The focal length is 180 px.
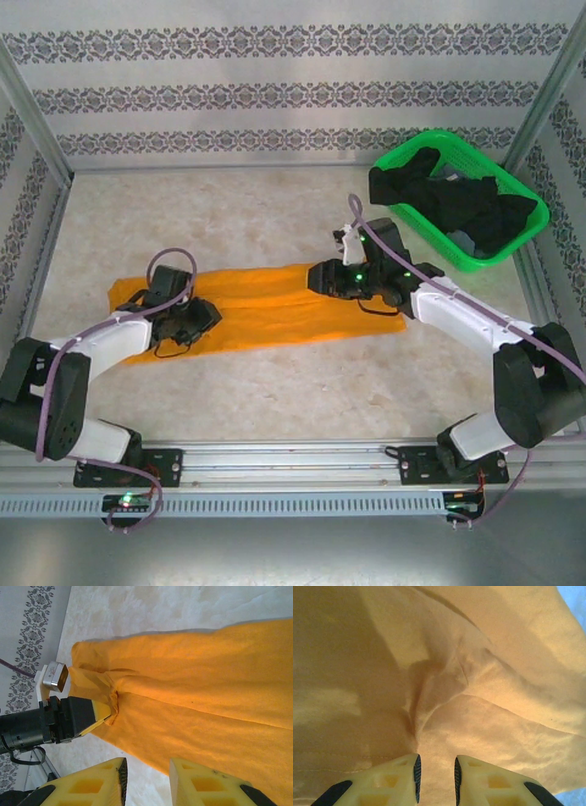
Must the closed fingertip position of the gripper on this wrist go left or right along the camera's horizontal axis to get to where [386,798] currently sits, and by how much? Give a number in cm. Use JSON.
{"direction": "left", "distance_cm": 1.7}

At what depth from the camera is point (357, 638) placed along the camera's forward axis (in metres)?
0.078

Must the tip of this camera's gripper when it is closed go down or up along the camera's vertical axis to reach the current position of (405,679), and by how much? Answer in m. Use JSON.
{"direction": "up", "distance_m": 0.044}

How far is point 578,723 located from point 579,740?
46 millimetres

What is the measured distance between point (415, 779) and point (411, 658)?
0.195ft

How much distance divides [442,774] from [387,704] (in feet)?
0.226

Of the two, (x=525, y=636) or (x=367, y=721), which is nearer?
(x=367, y=721)

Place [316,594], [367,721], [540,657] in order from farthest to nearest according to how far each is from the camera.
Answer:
[540,657] → [367,721] → [316,594]

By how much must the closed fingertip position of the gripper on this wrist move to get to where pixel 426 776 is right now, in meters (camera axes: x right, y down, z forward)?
(-0.008, 0.018, 0.026)

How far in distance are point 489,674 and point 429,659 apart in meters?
0.042

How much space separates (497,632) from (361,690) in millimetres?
94

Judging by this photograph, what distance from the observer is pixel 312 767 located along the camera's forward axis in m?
0.081

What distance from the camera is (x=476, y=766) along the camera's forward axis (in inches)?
3.05

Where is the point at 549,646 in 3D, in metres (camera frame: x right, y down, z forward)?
(0.099, -0.045, 0.157)

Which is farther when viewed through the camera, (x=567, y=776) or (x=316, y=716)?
(x=567, y=776)

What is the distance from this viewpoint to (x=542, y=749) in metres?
0.205

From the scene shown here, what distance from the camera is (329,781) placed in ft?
0.283

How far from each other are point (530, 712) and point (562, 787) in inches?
8.19

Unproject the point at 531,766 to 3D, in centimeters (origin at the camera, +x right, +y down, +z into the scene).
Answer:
(10.8, 7.8, 20.2)

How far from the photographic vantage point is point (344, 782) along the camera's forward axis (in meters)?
0.064

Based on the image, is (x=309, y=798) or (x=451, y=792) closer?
(x=309, y=798)

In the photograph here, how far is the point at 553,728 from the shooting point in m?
0.207

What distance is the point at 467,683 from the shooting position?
10.8cm

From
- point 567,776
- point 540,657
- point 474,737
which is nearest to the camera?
point 474,737

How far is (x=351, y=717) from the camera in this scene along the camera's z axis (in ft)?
0.279

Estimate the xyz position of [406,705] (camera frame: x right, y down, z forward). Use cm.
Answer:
(-1.6, 0.5, 9.9)

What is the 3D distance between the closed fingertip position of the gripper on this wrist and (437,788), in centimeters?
4.7
